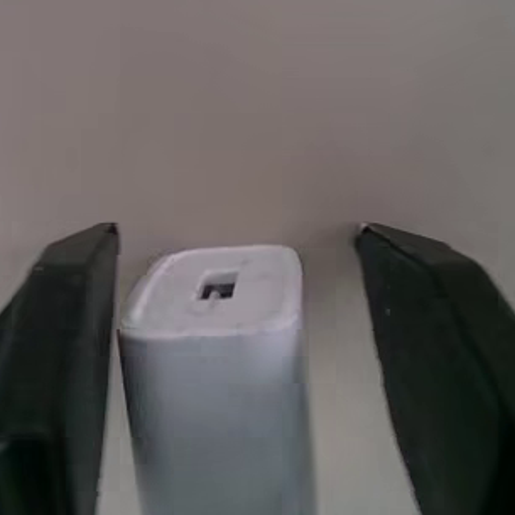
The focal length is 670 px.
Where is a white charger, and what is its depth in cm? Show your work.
Pixel: (213, 363)
Opposite edges: (131, 434), (308, 418)
Size in the image = √((308 - 131)² + (434 - 418)²) = 178 px
True size ≈ 2.4 cm
Depth = focal length × true size / size in the image = 670 × 2.4 / 178 = 9.0 cm
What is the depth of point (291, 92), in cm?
11.0
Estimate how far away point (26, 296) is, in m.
0.081
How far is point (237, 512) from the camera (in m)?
0.086
